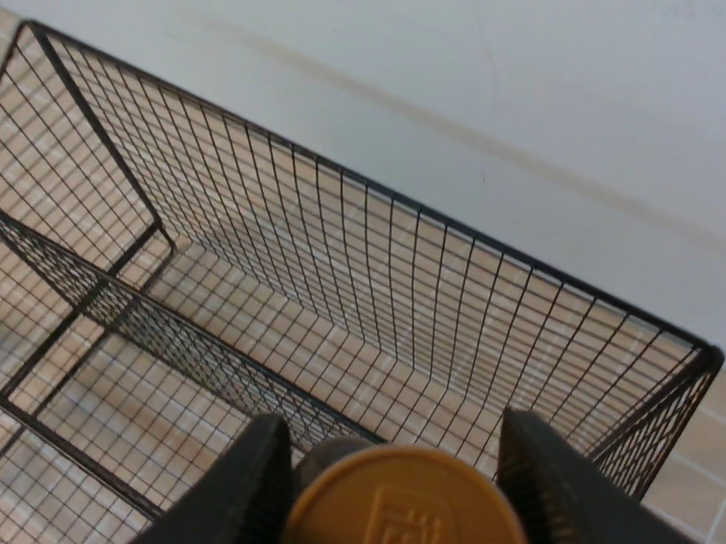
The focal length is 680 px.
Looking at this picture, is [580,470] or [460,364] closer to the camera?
[580,470]

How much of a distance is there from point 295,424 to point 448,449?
115mm

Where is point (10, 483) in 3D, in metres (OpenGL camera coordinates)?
(-0.258, -0.155, -0.505)

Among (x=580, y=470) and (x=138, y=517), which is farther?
(x=138, y=517)

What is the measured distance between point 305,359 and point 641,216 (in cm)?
26.7

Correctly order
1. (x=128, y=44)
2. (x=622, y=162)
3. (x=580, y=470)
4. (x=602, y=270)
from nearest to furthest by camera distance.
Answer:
1. (x=580, y=470)
2. (x=622, y=162)
3. (x=602, y=270)
4. (x=128, y=44)

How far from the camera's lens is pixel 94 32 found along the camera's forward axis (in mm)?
639

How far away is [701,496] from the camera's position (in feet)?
1.507

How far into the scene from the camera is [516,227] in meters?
0.486

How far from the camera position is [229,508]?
8.4cm

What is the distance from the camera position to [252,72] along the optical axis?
531 millimetres

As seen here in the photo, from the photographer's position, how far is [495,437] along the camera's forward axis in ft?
1.614

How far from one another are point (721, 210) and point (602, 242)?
88 mm

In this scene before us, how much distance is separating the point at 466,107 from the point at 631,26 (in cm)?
12.1

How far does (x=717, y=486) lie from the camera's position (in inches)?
18.17

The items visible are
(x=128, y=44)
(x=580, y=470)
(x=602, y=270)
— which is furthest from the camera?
(x=128, y=44)

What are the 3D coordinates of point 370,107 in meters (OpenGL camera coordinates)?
(0.006, 0.114, -0.476)

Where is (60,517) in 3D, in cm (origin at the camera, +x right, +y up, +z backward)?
(-21.5, -17.5, -49.0)

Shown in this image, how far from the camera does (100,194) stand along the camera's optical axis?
586mm

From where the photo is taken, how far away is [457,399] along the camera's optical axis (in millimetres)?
509

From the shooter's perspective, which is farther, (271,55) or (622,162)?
(271,55)

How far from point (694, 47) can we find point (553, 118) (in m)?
0.090

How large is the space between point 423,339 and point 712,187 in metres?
0.241
